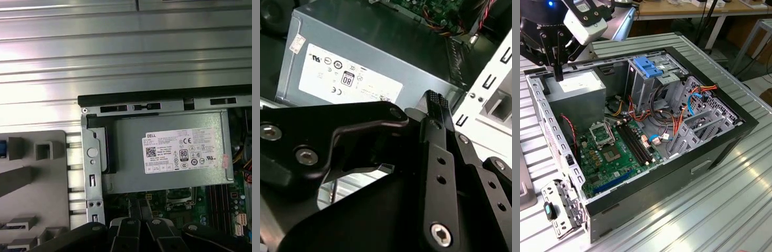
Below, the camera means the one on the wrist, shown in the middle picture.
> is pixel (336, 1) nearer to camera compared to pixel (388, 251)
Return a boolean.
false
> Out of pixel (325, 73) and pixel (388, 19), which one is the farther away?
Of the two, pixel (325, 73) and pixel (388, 19), the farther is pixel (388, 19).
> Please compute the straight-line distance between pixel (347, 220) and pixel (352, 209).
Between pixel (347, 220) and pixel (352, 209), the distance is 4mm.
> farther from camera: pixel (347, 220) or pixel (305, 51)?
When pixel (347, 220) and pixel (305, 51) are compared by camera distance, the farther is pixel (305, 51).
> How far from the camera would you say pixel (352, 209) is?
The distance between the lens and pixel (352, 209) is 71mm.
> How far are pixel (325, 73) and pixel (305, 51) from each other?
Measured in 3D, the distance from pixel (325, 73) to pixel (305, 51) is 22mm.
